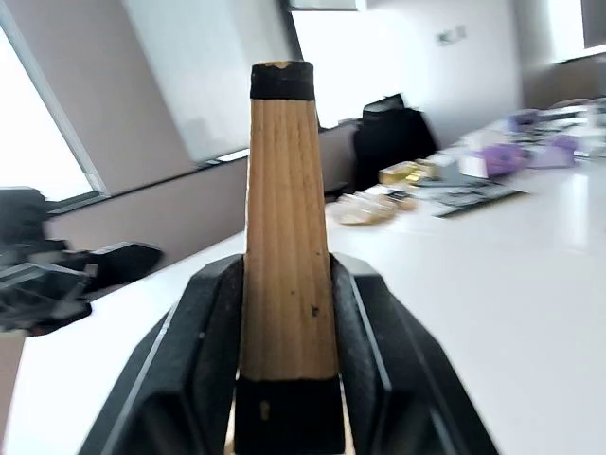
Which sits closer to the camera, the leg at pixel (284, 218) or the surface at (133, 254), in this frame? The leg at pixel (284, 218).
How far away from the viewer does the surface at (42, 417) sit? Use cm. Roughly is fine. 41 centimetres.
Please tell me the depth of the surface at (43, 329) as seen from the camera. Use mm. 177 millimetres.
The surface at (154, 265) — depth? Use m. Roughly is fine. 0.22 metres.
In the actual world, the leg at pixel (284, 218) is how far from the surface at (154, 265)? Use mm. 166 millimetres.
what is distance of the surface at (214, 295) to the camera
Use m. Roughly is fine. 0.07 metres.
